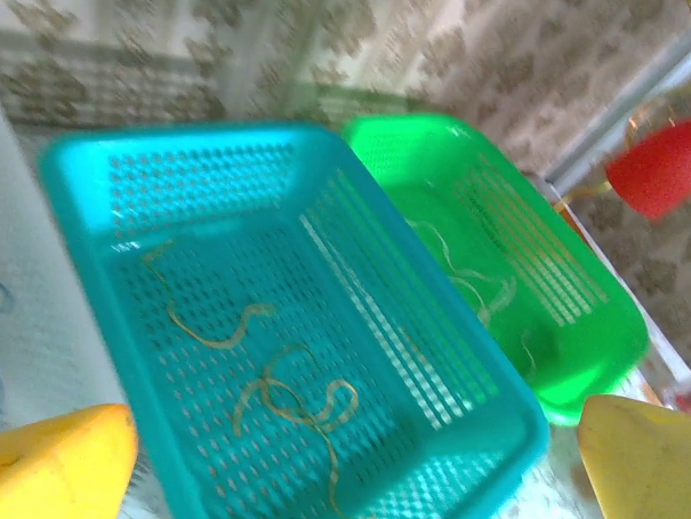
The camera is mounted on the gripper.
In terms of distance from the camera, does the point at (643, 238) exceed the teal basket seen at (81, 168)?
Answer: yes
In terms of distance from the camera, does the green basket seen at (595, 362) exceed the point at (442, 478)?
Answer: yes
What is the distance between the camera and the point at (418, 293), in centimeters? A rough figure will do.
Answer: The distance from the camera to the point at (418, 293) is 40 cm.
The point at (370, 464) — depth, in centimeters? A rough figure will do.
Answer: The point at (370, 464) sits 37 cm from the camera.
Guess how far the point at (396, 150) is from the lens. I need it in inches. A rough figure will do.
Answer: Relative to the camera, the point at (396, 150) sits at a depth of 22 in.
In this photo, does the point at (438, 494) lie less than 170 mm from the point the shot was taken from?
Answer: no
